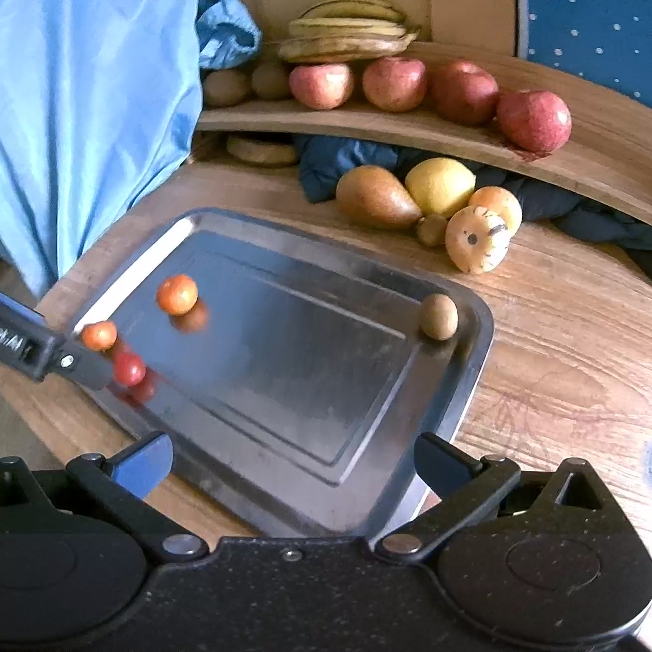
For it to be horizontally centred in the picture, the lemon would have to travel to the left.
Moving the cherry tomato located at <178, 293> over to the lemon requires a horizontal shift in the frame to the right.
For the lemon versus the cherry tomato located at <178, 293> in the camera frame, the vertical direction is up.
